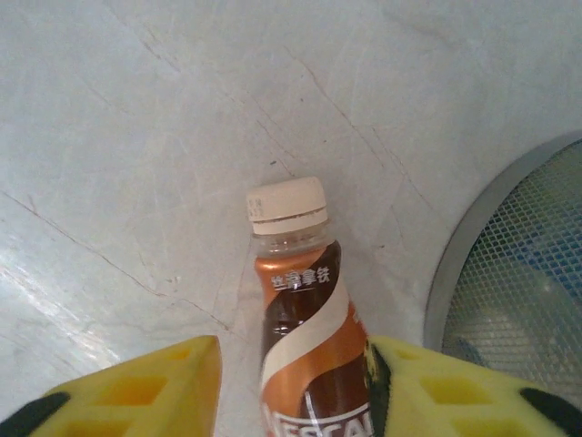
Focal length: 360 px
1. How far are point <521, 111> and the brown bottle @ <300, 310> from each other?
approx. 16.0 centimeters
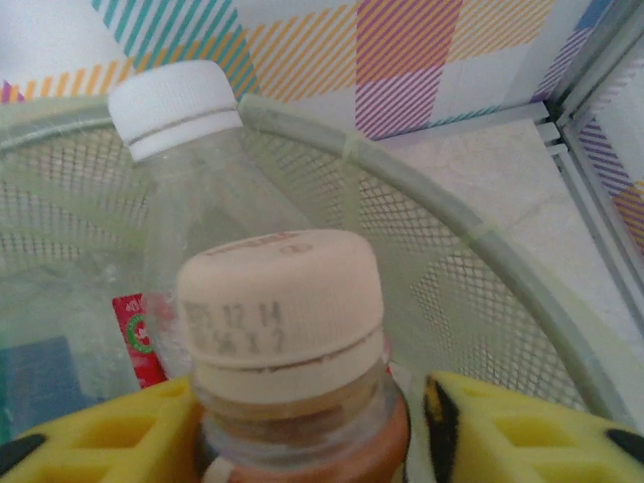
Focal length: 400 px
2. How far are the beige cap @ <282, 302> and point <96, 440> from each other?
approx. 4.5 centimeters
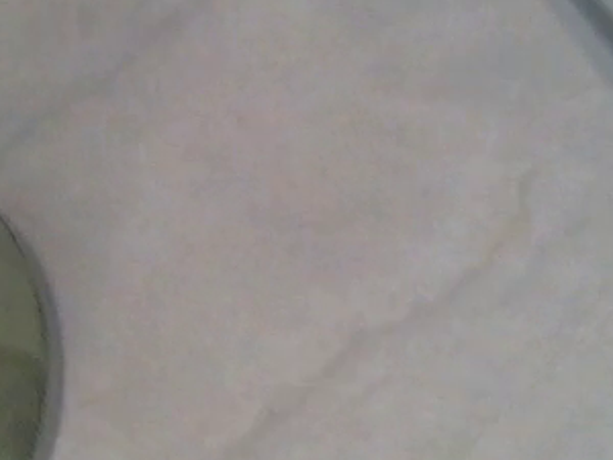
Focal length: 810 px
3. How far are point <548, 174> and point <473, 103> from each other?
approx. 4.0 centimeters
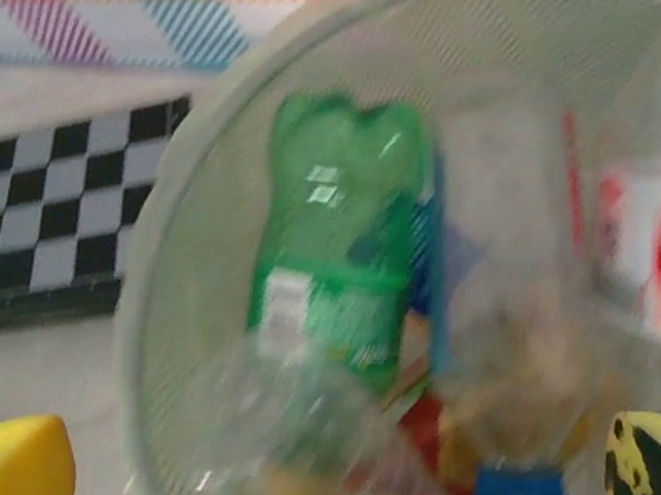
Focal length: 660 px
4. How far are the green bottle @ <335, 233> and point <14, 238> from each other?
approx. 43.1 centimeters
